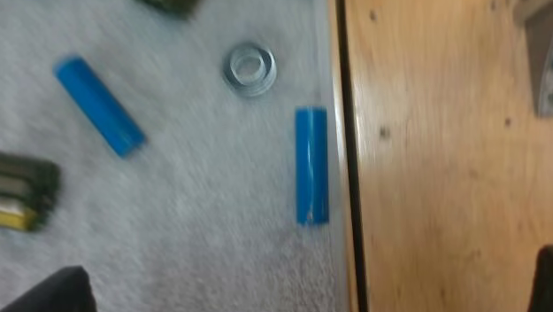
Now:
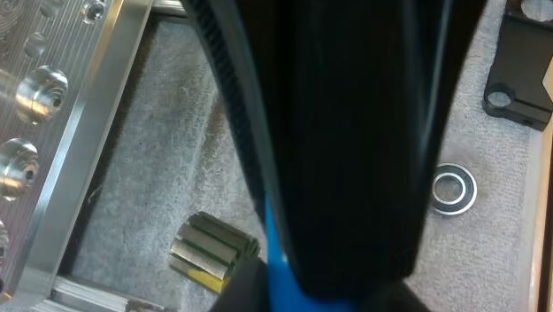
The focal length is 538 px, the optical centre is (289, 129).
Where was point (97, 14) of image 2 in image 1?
out of view
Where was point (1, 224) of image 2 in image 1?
out of view
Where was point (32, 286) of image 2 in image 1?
out of view
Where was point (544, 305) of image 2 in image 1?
[351, 153]
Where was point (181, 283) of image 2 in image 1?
out of view
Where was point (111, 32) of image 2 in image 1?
out of view
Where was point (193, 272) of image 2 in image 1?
out of view
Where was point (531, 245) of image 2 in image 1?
[331, 101]
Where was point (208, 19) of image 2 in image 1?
moved
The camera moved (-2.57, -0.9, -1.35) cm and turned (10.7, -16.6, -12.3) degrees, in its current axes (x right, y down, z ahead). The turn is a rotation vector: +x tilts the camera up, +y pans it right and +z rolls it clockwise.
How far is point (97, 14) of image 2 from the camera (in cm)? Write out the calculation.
Same point in image 1: out of view, so can't triangulate
Depth ≈ 35.2 cm
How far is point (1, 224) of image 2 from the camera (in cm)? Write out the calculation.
Same point in image 1: out of view, so can't triangulate
Depth ≈ 32.9 cm
